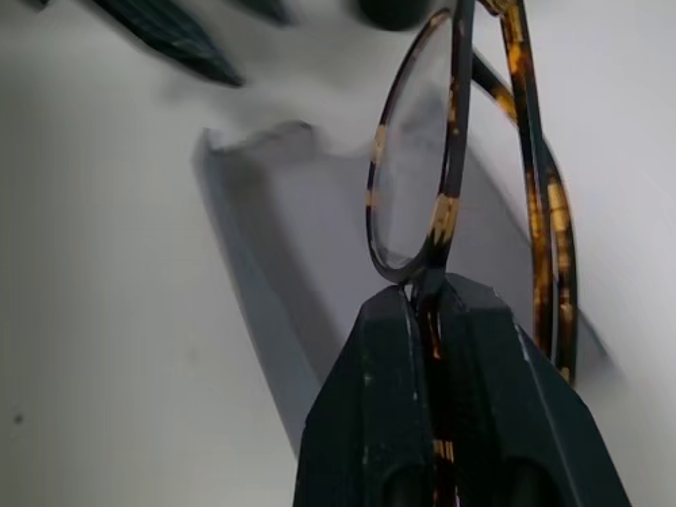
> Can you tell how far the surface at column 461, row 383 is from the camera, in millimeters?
68 mm, roughly.
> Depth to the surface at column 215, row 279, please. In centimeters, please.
Around 22.2 cm.
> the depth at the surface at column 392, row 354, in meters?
0.070 m, roughly.
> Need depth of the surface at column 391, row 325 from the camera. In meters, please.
That's 0.075 m.
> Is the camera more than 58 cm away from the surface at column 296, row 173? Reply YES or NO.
NO
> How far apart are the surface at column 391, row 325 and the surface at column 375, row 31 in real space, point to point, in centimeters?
Best guess: 28.0 cm.
